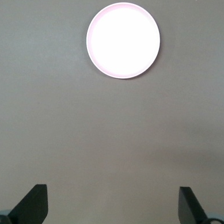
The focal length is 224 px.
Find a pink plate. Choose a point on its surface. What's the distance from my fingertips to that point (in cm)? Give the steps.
Where the fingertips would meet: pixel (113, 199), depth ≈ 16.4 cm
Pink plate: pixel (124, 40), depth ≈ 61.3 cm
Forward = object depth − fingertip depth = 61.3 − 16.4 = 44.9 cm
Right of the fingertips ≈ 0.1 cm
Down from the fingertips ≈ -26.8 cm
Total distance = √(forward² + right² + down²) = √(44.9² + 0.1² + (-26.8)²) = 52.3 cm
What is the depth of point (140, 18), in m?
0.599
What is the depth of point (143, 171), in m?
0.670
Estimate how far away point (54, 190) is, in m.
0.695
